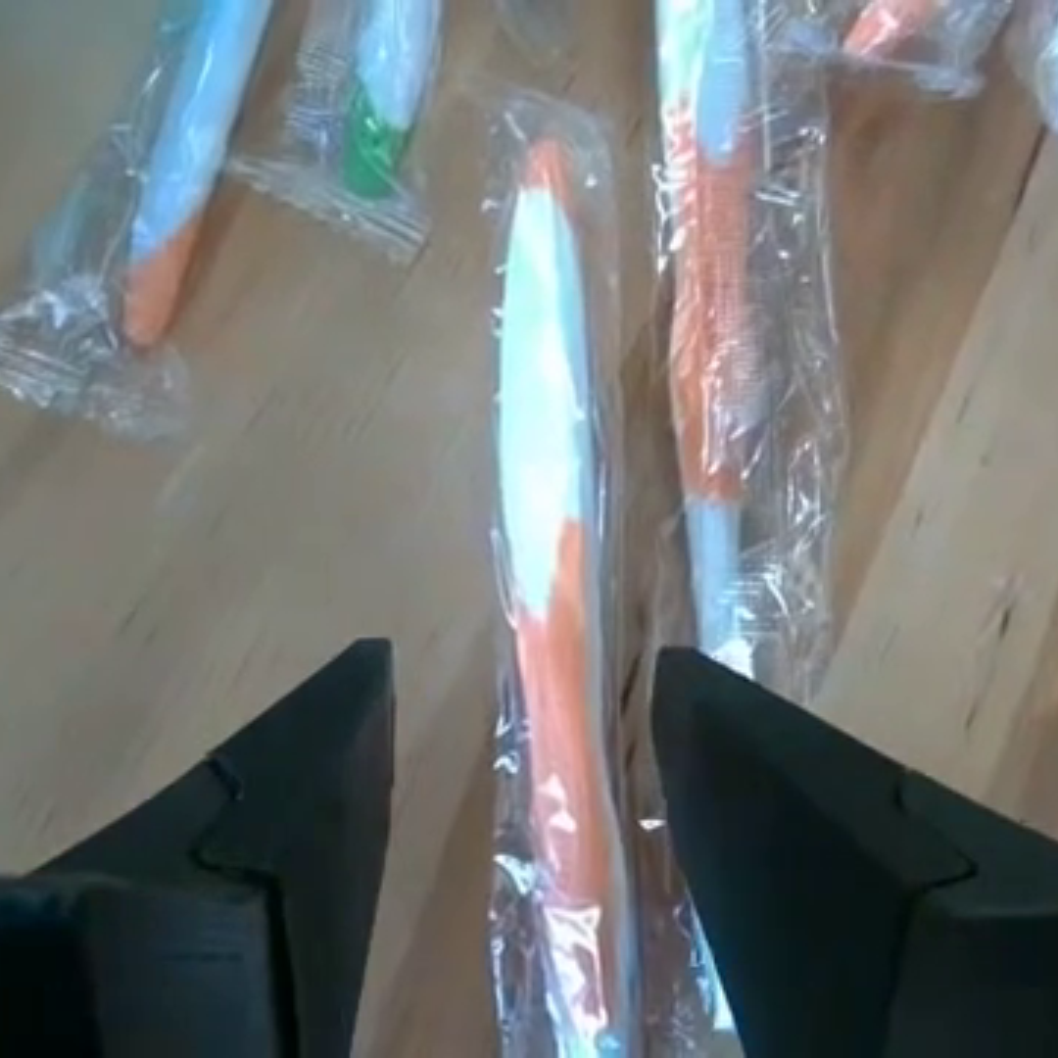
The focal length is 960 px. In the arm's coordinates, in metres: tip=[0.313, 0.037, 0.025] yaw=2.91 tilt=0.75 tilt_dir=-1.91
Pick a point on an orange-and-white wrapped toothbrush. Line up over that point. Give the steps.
Orange-and-white wrapped toothbrush: at (553, 559)
Where the gripper would land: (500, 736)
Offset right in the picture ≈ 0.008 m
Offset up in the picture ≈ 0.023 m
Picture right, in the arm's axes = (cos(yaw), sin(yaw)) = (cos(2.91), sin(2.91)) = (-0.973, 0.230)
Picture up, in the arm's axes = (-sin(yaw), cos(yaw)) = (-0.230, -0.973)
Move = offset right × picture right + offset up × picture up = 0.008 × (-0.973, 0.230) + 0.023 × (-0.230, -0.973) = (-0.013, -0.021) m
New position = tip + move = (0.313, 0.037) + (-0.013, -0.021) = (0.300, 0.016) m
Length of the move = √((-0.013)² + (-0.021)²) = 0.025 m
Already lined up (within 0.02 m)? 0.025 ≥ 0.02, so no
